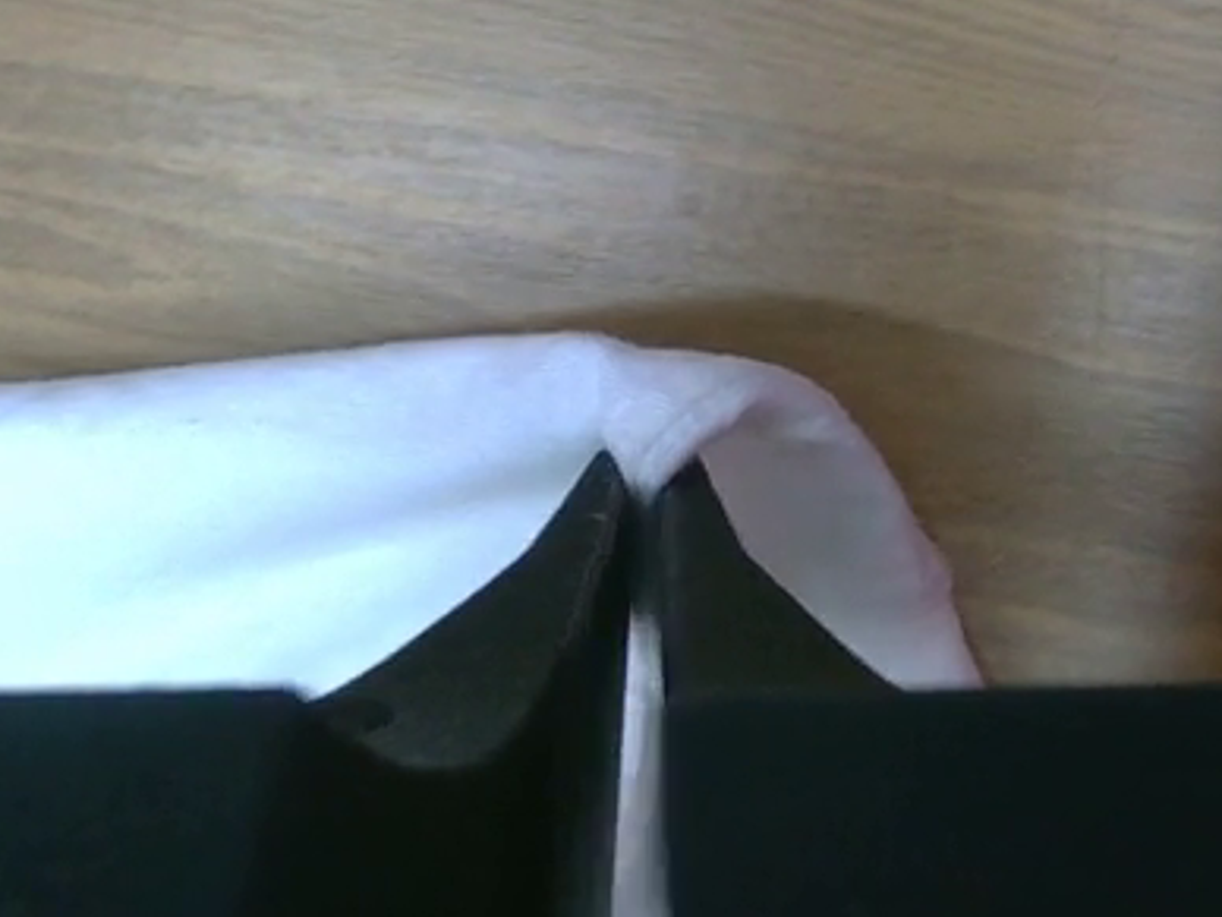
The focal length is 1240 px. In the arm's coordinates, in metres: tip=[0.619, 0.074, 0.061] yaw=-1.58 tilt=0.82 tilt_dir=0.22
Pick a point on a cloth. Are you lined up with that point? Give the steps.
Cloth: at (262, 518)
Going straight down, the gripper lands at: (713, 429)
Error right in the picture ~ -0.068 m
Error up in the picture ~ -0.014 m
Picture right, in the arm's axes = (cos(yaw), sin(yaw)) = (cos(-1.58), sin(-1.58)) = (-0.009, -1.000)
Picture up, in the arm's axes = (-sin(yaw), cos(yaw)) = (1.000, -0.009)
Move = error right * picture right + error up * picture up = -0.068 * (-0.009, -1.000) + (-0.014) * (1.000, -0.009) = (-0.013, 0.068) m
New position = tip + move = (0.619, 0.074) + (-0.013, 0.068) = (0.606, 0.142) m
Length of the move = sqrt((-0.013)**2 + 0.068**2) = 0.069 m
Lined up (within 0.02 m)? 0.069 >= 0.02, so no
